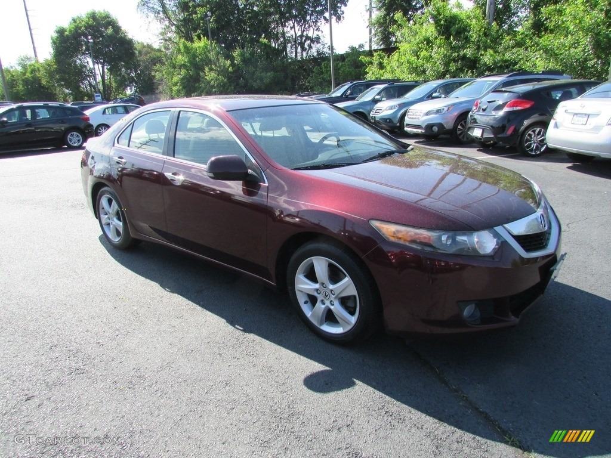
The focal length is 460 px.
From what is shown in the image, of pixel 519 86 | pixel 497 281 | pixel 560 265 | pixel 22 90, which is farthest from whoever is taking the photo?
pixel 22 90

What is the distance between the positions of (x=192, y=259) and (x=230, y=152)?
1366 mm

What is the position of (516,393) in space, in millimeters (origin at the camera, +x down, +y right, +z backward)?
(901, 1152, -2535)

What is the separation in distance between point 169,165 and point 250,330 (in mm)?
1579

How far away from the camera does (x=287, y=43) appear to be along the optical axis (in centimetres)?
4969

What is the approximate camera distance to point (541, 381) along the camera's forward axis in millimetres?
2623

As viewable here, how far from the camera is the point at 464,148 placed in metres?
11.1

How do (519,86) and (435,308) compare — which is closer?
(435,308)

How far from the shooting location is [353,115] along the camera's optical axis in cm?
461

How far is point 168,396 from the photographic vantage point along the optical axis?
2617 millimetres

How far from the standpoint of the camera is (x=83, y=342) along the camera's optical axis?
322cm

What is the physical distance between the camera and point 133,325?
342 centimetres

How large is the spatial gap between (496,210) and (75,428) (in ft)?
8.60

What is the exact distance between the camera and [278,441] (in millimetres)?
2277

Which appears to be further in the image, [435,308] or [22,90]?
[22,90]

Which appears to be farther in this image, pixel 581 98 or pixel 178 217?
pixel 581 98

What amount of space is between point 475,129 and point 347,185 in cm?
762

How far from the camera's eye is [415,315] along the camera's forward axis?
104 inches

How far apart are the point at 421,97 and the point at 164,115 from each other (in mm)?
10723

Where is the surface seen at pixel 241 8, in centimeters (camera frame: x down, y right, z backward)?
(-2258, -657, -4753)

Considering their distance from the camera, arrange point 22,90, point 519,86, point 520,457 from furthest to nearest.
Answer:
point 22,90, point 519,86, point 520,457

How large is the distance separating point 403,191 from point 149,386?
1.92 meters

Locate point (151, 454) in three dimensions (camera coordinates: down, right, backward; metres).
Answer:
(1.07, -0.73, -2.21)
